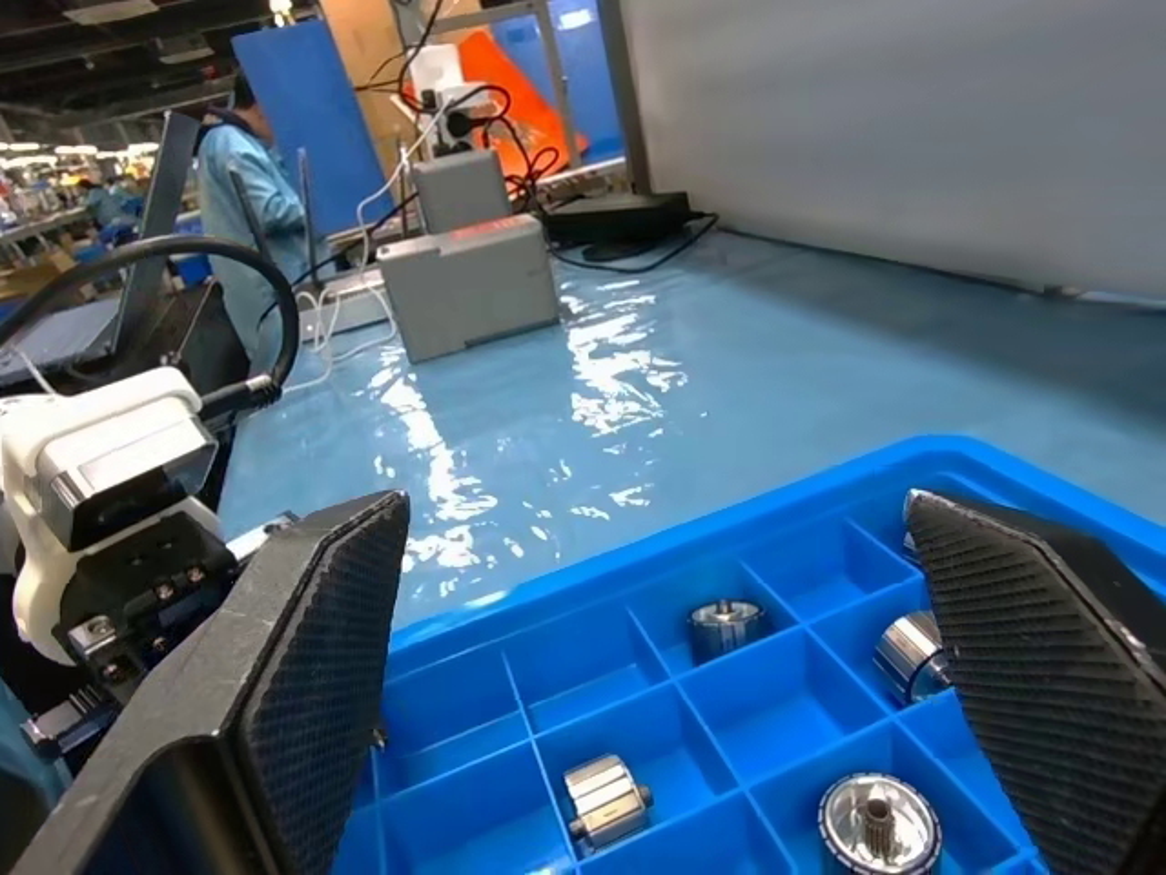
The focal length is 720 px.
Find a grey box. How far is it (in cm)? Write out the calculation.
Pixel: (483, 263)
Edge pixels: (392, 306), (549, 262)
Apparent span = √((549 - 392)² + (306 - 262)²) = 163 px
Actual span ≈ 17.2 cm
Distance = focal length × actual span / apparent span = 720 × 17.2 / 163 = 76.0 cm
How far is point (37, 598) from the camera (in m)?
0.22
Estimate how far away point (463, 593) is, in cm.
39.5
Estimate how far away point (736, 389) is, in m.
0.56
